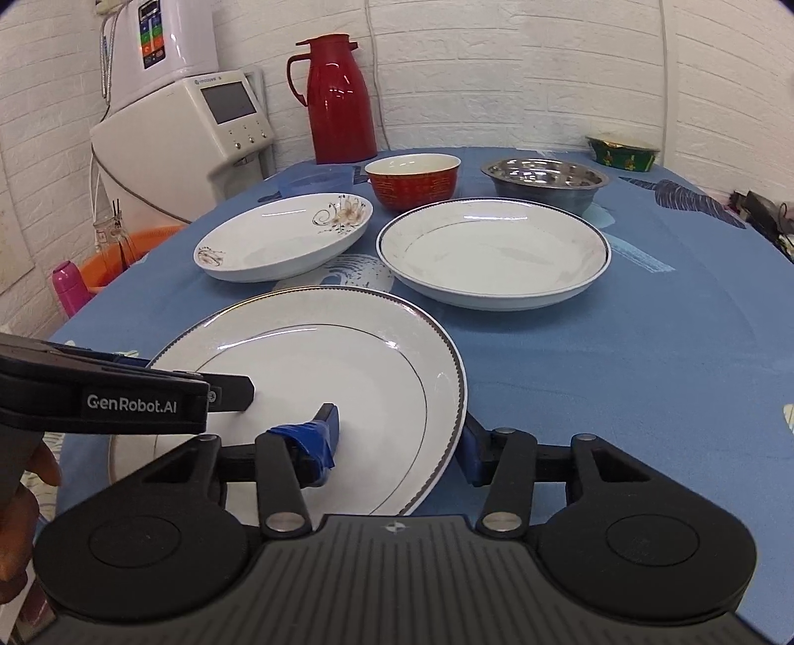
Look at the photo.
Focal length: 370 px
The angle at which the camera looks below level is 36°.
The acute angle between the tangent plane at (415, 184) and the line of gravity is 13°.
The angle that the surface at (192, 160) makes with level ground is 89°.
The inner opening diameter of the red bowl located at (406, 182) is 0.099 meters.
